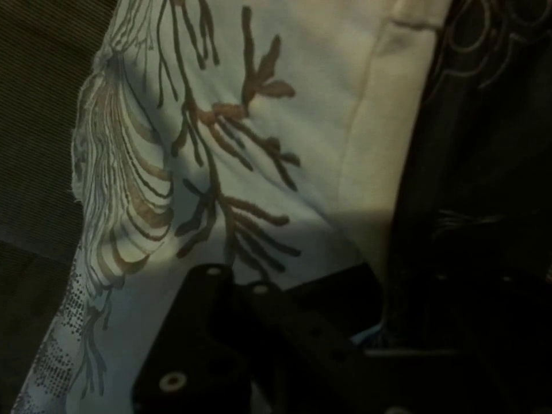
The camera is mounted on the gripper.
Which has the larger depth value, the surface at 397,316 or the surface at 3,337? Reply in plain English.
Between the surface at 397,316 and the surface at 3,337, the one lying at greater depth is the surface at 3,337.

In this image, is the surface at 330,371 over 11 cm away from the camera? (Y/N)
N

Could you estimate how far the surface at 374,373 is from the camera in centimeters? Reply in plain English.
The photo places the surface at 374,373 at a depth of 7.7 cm.

